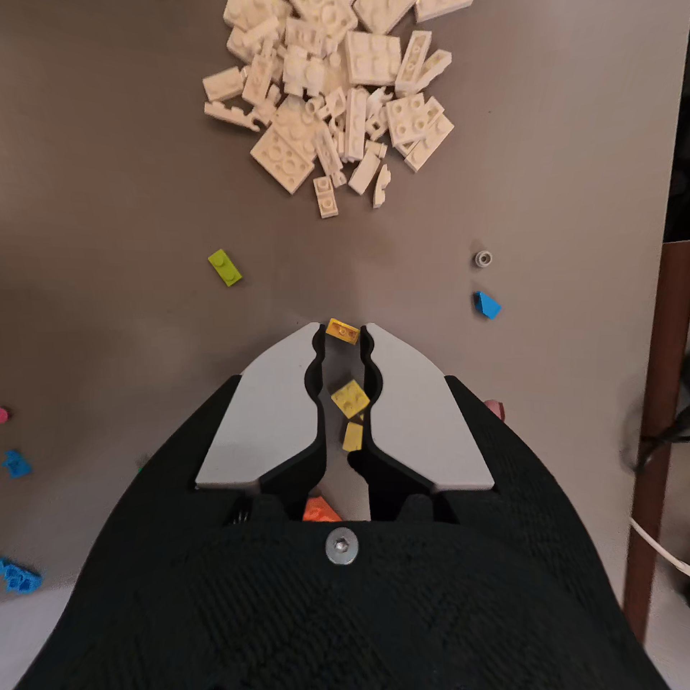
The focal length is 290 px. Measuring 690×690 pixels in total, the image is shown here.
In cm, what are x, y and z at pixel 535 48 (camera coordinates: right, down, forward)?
(8.4, -13.1, 12.8)

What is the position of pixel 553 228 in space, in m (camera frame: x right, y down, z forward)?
(0.105, -0.059, 0.146)

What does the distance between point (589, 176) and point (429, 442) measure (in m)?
0.160

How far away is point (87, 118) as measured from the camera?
127mm

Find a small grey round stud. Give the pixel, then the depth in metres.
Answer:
[484, 258], 0.146 metres

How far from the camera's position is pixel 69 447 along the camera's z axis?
0.525 feet

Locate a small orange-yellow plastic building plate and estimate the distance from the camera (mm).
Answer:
[341,332], 144 mm

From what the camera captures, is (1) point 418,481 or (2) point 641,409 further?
(2) point 641,409

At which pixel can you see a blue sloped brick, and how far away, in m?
(487, 305), 0.148 m

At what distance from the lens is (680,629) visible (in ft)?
0.686

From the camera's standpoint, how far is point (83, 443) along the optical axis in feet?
0.525

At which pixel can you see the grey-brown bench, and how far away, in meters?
(112,187), 0.133 meters

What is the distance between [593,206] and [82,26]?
241mm

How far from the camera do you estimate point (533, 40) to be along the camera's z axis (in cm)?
12.7

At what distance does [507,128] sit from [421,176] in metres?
0.045

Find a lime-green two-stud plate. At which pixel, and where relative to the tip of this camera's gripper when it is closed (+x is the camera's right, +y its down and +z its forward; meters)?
(224, 267), offset (-0.058, -0.029, -0.005)

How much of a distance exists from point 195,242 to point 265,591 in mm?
143

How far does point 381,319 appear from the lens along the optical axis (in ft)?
0.501

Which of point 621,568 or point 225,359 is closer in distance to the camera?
point 225,359

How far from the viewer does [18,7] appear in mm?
117

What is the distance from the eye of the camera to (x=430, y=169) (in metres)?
0.137

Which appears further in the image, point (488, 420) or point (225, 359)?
point (225, 359)
